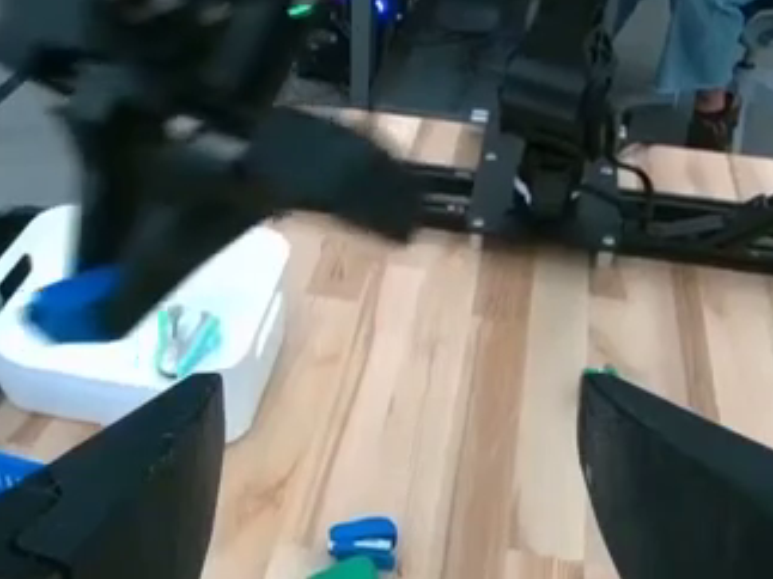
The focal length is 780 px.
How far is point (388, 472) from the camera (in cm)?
49.3
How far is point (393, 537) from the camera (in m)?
0.444
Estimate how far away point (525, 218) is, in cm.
65.8
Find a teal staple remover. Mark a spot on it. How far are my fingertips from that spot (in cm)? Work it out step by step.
Where the fingertips would meet: pixel (407, 405), depth ~ 11.0 cm
Teal staple remover: pixel (190, 326), depth ~ 57.6 cm
Ahead = object depth - fingertip depth = 57.6 - 11.0 = 46.6 cm
Right of the fingertips ~ -11.8 cm
Down from the fingertips ~ 2.3 cm
Straight-line distance = sqrt(ahead**2 + right**2 + down**2) = sqrt(46.6**2 + (-11.8)**2 + 2.3**2) = 48.1 cm
